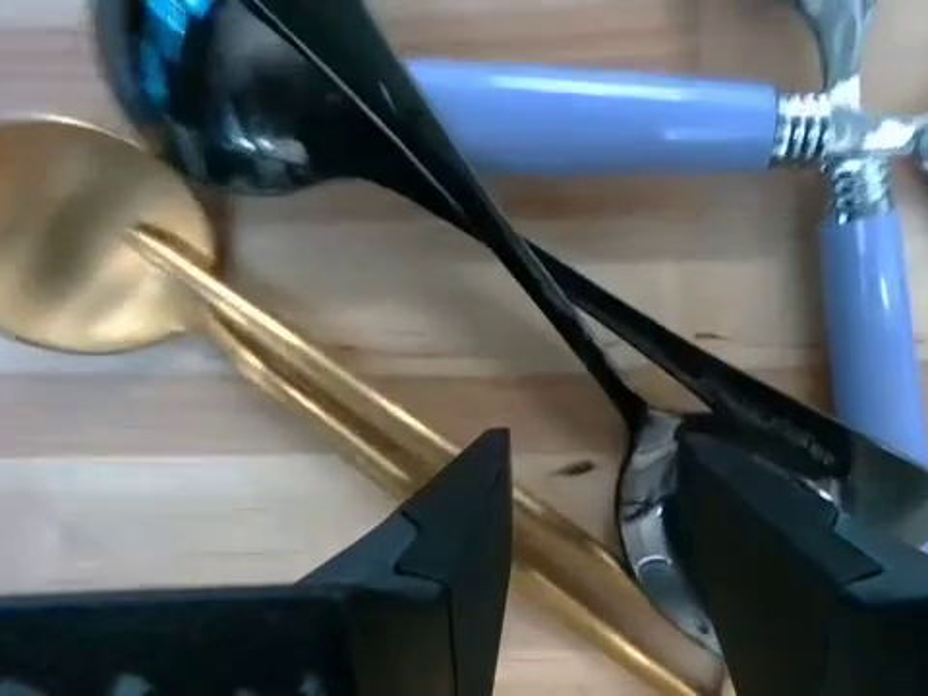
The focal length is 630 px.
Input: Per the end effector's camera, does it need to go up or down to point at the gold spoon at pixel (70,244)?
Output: up
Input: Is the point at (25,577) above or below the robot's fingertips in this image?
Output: below
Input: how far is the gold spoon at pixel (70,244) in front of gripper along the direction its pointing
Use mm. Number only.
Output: 7
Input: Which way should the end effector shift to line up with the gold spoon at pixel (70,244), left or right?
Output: left
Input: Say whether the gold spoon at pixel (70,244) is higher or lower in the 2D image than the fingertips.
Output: higher
